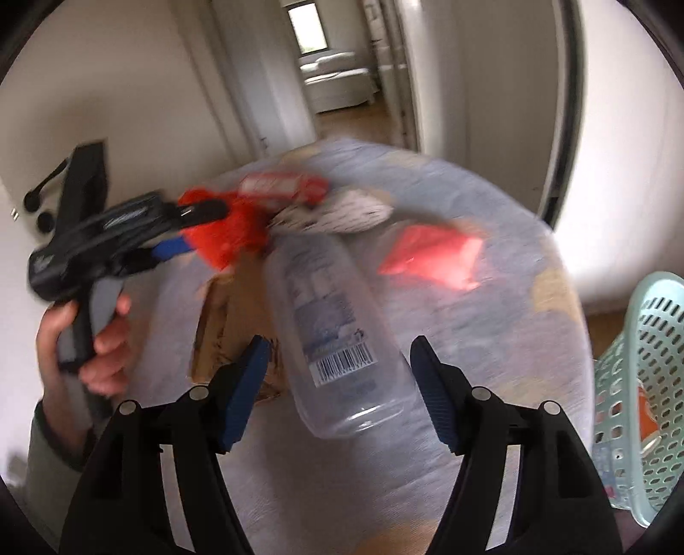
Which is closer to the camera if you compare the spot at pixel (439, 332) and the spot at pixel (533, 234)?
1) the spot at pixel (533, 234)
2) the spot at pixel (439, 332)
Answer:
2) the spot at pixel (439, 332)
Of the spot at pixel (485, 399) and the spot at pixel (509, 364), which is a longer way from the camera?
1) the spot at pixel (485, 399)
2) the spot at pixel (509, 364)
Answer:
2) the spot at pixel (509, 364)
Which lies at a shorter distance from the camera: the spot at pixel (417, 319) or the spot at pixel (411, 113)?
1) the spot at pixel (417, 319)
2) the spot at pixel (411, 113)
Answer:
1) the spot at pixel (417, 319)
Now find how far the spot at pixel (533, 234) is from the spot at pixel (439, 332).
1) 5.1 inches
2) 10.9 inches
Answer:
1) 5.1 inches
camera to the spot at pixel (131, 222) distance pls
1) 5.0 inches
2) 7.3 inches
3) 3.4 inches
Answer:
1) 5.0 inches
